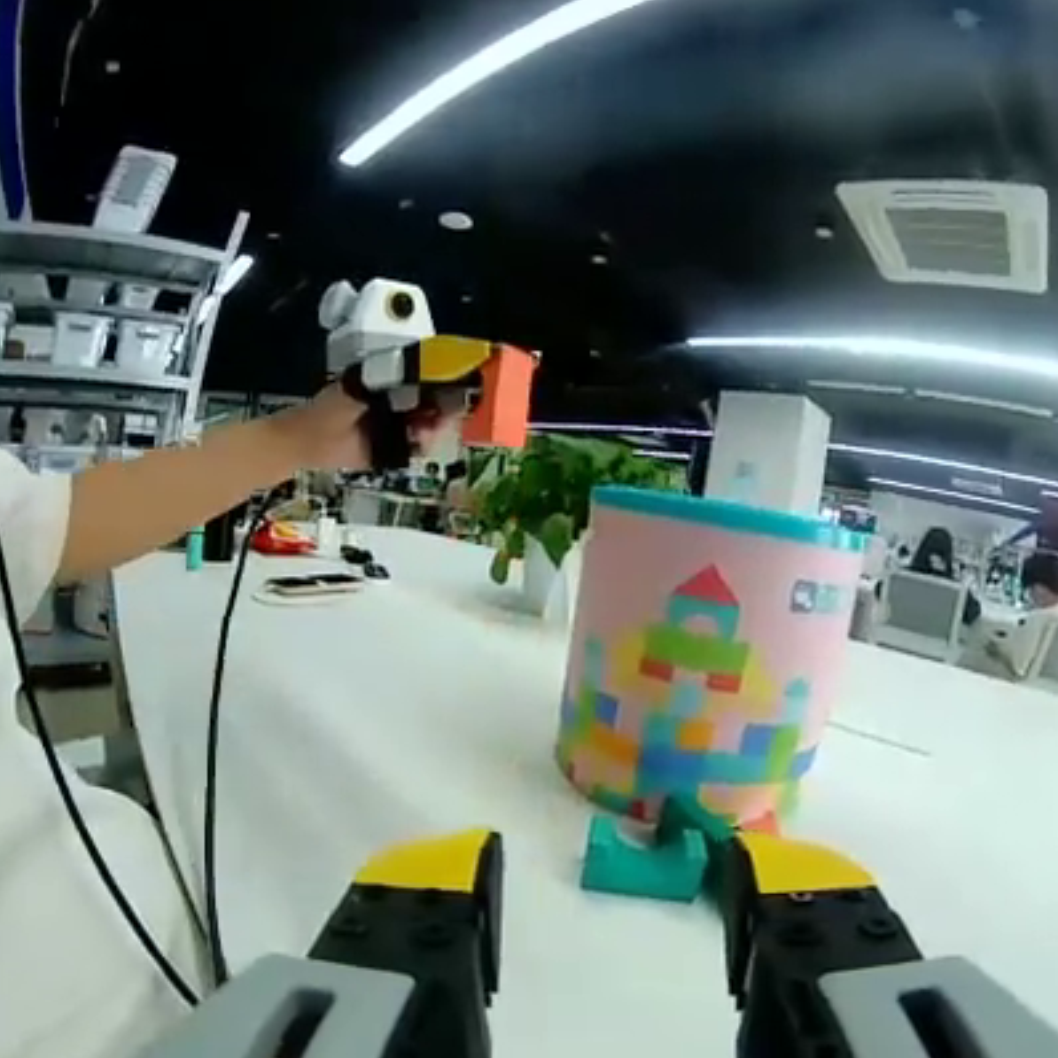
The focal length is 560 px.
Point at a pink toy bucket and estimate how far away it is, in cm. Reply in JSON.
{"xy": [703, 657], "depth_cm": 31.3}
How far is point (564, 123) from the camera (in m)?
1.97
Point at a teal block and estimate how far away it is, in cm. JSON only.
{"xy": [644, 854], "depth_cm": 26.2}
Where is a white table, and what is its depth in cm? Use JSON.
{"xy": [362, 735], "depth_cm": 38.3}
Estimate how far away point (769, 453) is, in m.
5.56
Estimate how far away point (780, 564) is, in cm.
30.2
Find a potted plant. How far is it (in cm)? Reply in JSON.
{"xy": [551, 495], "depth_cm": 78.8}
